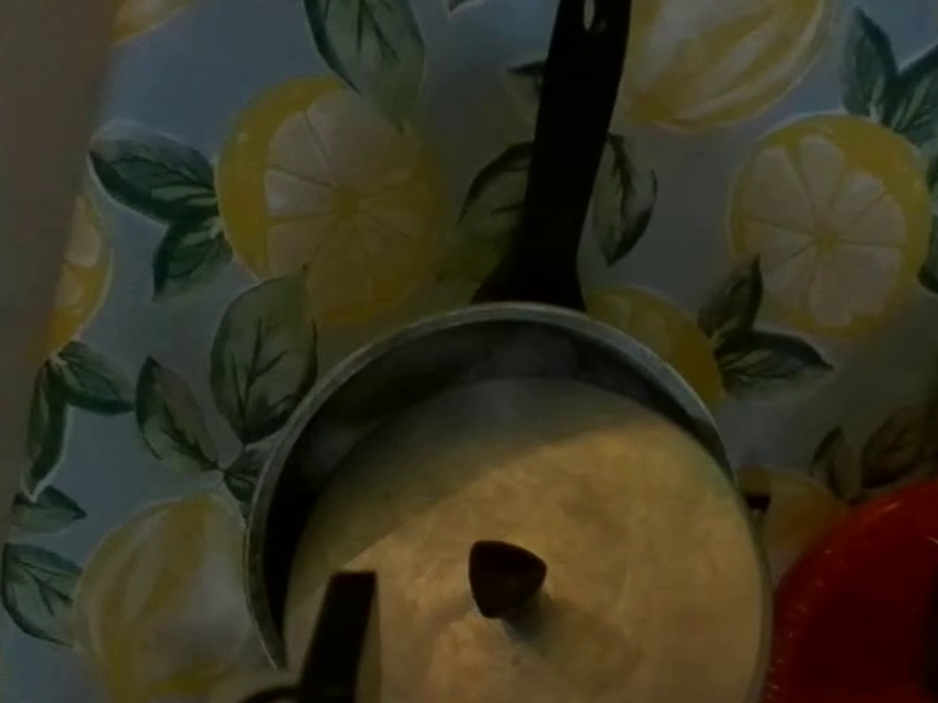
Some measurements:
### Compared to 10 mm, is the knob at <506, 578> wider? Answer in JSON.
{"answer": true}

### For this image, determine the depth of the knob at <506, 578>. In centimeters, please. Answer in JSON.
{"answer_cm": 28.1}

